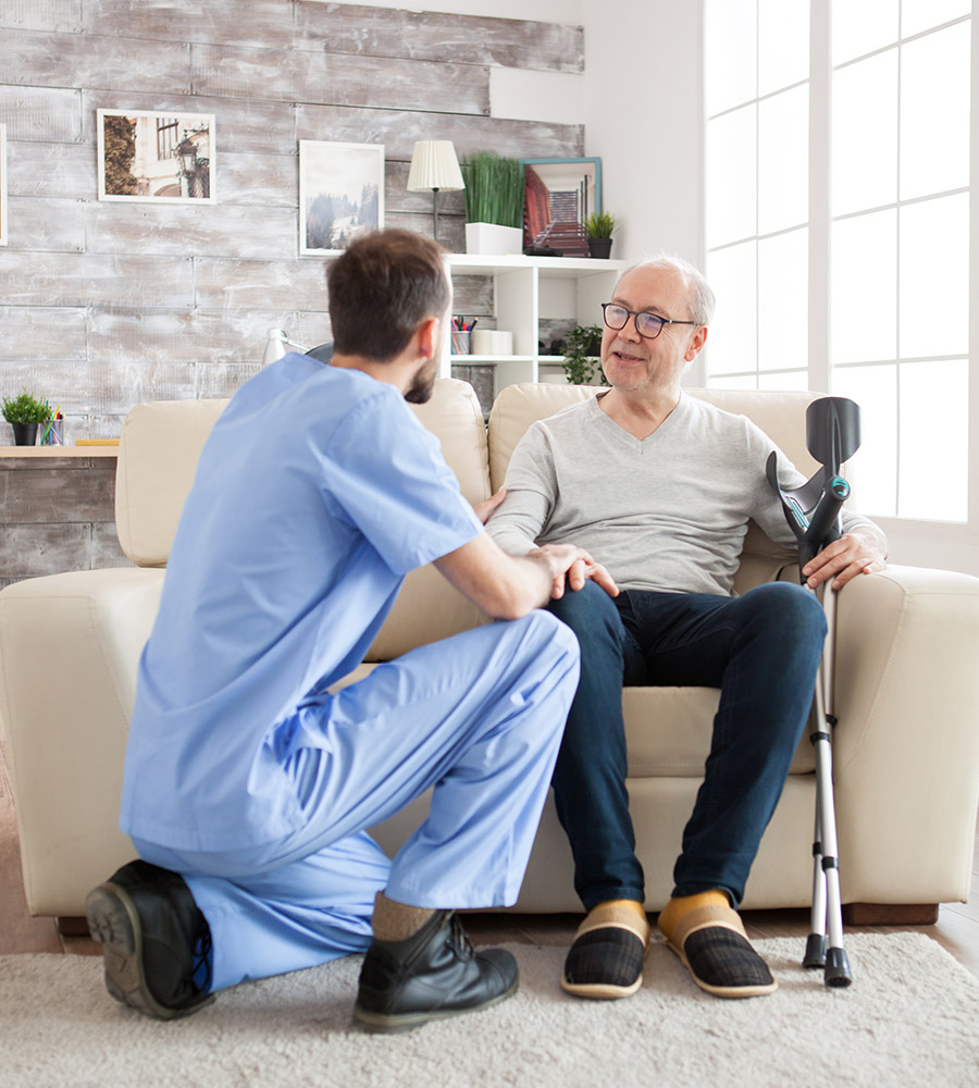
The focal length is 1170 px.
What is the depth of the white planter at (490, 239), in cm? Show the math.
Edges: (465, 239), (522, 239)
True size ≈ 25.3 cm
Size in pixels = 522 - 465 = 57 px
Distance = focal length * true size / size in pixels = 1170 * 25.3 / 57 = 519.3 cm
